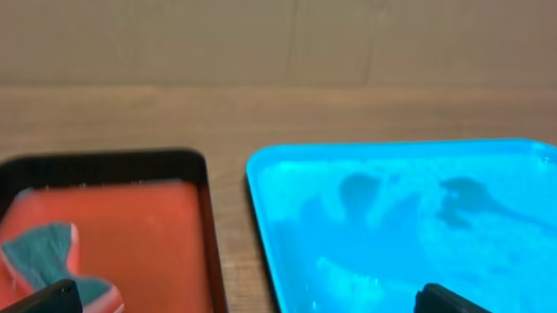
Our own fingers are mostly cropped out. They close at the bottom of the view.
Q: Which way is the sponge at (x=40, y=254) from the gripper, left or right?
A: Left
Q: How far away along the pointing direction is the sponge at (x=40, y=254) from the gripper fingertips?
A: 119 millimetres
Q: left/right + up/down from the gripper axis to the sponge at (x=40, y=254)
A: Left by 144 millimetres / down by 80 millimetres
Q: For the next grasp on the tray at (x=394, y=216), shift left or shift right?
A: Right
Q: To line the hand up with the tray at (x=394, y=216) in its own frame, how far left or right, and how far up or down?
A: Right by 141 millimetres / down by 109 millimetres
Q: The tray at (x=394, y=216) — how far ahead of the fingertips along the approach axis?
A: 211 millimetres
